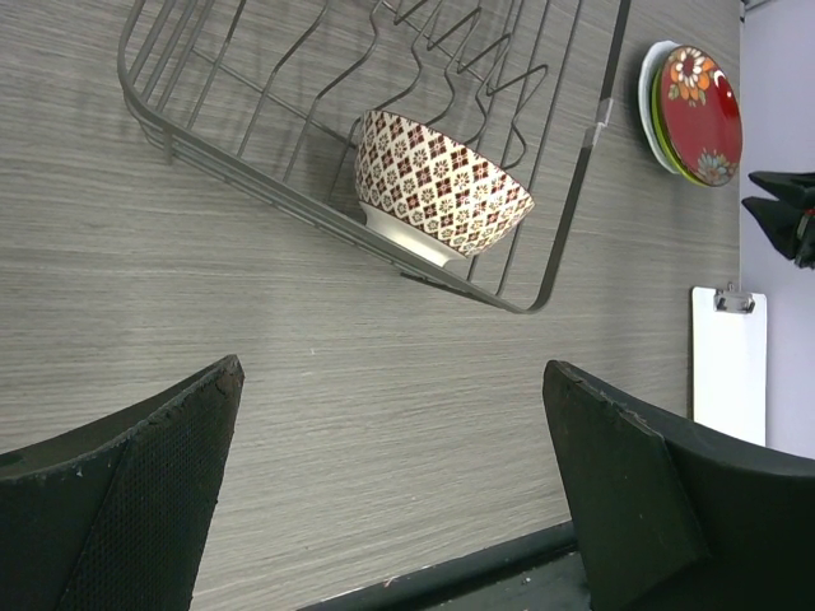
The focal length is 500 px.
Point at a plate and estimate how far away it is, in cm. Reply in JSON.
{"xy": [697, 98], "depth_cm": 56.0}
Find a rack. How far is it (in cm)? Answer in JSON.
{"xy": [287, 73], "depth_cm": 33.2}
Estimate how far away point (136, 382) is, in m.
0.28
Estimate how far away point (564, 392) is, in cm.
13.2
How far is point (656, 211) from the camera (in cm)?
57.5
